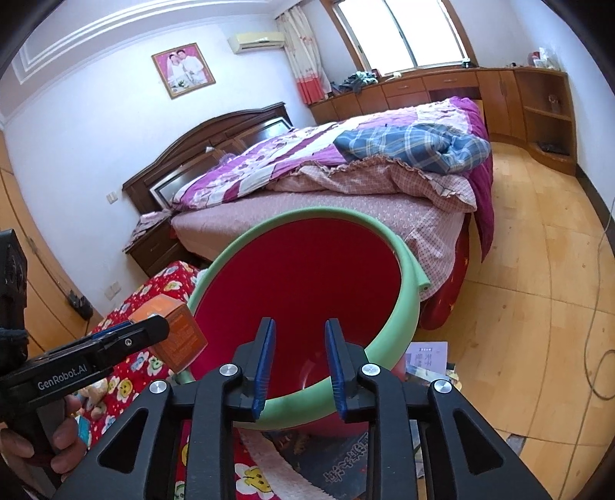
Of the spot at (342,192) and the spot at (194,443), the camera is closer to the spot at (194,443).
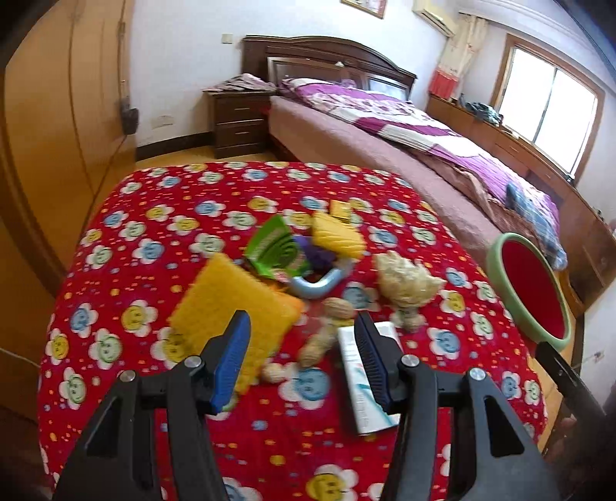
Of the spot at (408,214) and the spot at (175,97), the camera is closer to the spot at (408,214).
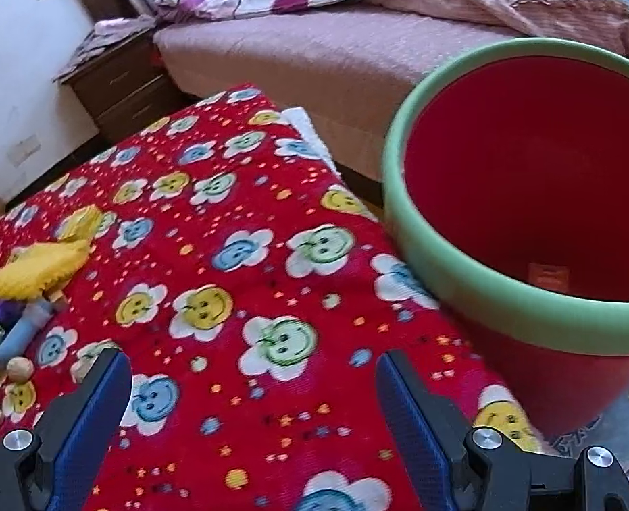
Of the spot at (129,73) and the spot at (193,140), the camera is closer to the spot at (193,140).
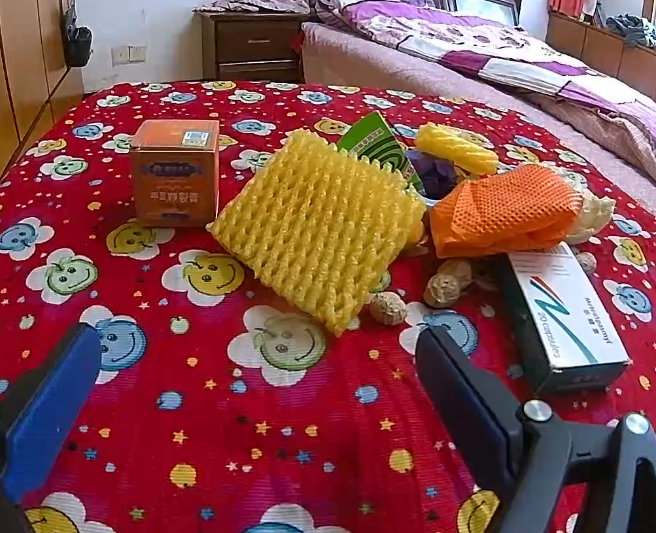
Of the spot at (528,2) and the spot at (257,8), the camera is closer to the spot at (257,8).
